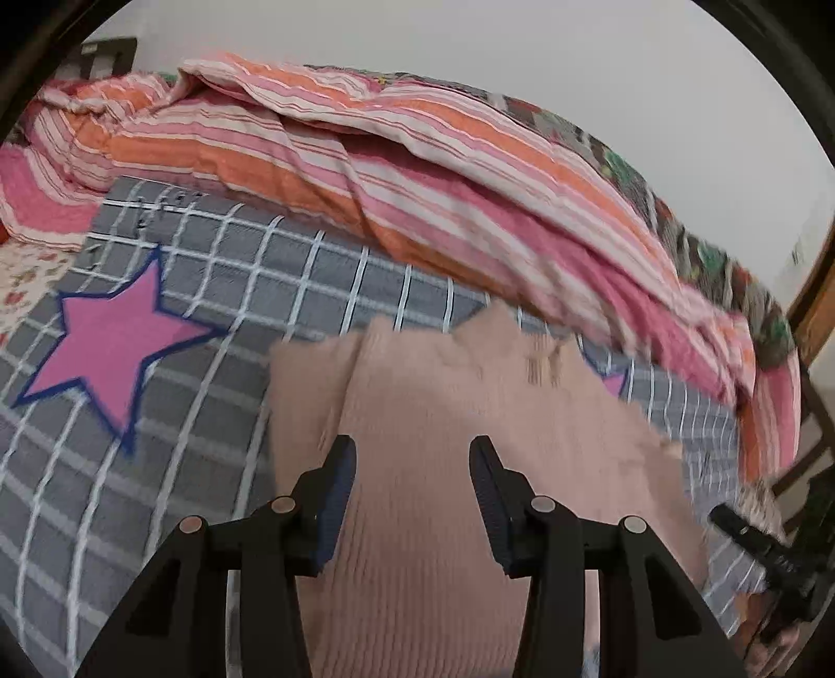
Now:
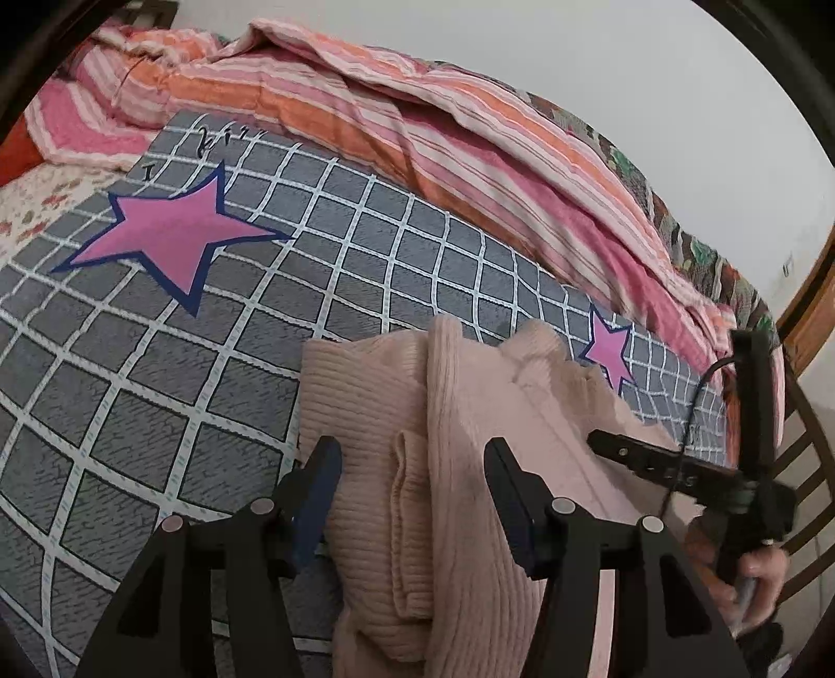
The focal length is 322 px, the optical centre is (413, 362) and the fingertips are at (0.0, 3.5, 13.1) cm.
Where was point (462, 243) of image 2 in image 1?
[423, 309]
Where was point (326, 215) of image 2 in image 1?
[268, 296]
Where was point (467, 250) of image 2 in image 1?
[429, 316]
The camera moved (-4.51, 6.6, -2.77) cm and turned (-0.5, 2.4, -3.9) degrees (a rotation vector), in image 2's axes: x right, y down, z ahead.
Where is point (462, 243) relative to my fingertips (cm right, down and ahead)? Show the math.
Same point in image 1: (423, 309)
Lens distortion: too large to triangulate
Depth by eye ≈ 30.0 cm
Right of the camera ≈ 4.8 cm
Down from the camera ≈ -11.7 cm
From the fingertips = (right, down, depth) - fingertips = (4.8, -11.7, 30.0) - (0.0, 3.5, 13.1) = (4.8, -15.2, 16.9) cm
Between the fingers? no
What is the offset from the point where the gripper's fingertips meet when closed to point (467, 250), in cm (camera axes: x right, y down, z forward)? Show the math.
Same point in image 1: (429, 316)
Lens distortion: too large to triangulate
Depth by eye ≈ 30.1 cm
Right of the camera ≈ 5.3 cm
Down from the camera ≈ -11.0 cm
From the fingertips = (right, down, depth) - fingertips = (5.3, -11.0, 30.1) - (0.0, 3.5, 13.1) = (5.3, -14.5, 17.0) cm
Between the fingers? no
